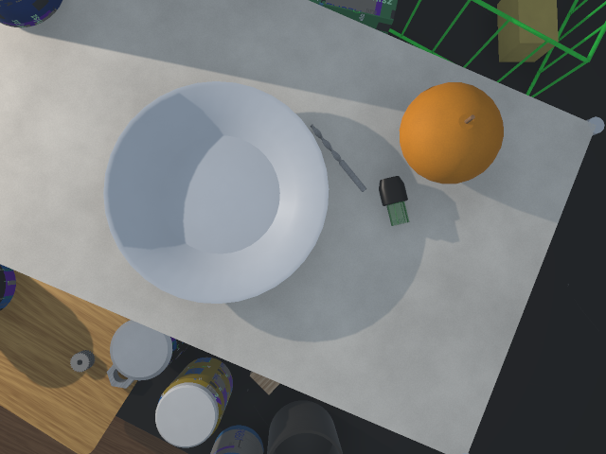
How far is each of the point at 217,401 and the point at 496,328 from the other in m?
0.310

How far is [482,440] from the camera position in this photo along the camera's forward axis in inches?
26.06

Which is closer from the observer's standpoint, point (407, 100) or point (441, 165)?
point (441, 165)

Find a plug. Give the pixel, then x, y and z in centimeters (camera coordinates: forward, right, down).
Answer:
(394,199), at (34.5, 6.3, -1.9)

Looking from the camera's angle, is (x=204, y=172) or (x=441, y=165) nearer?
(x=441, y=165)

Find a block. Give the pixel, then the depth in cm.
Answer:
(518, 38), 63.6 cm

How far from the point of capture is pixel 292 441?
0.649 metres

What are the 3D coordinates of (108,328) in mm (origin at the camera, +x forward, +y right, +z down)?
(653, -252, 132)

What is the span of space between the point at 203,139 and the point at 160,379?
41.3cm

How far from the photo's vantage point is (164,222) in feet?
1.135

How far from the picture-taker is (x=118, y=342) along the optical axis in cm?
53.3

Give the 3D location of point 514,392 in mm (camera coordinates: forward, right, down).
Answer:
(667, 280, 219)

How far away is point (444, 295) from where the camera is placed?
1.164 ft

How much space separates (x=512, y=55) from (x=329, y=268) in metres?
0.486

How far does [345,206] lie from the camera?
14.02 inches

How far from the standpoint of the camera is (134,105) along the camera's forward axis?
0.355m

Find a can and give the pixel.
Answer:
(143, 351)

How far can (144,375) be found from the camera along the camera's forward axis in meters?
0.532

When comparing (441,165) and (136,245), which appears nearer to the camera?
(441,165)

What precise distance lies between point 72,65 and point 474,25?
0.551m
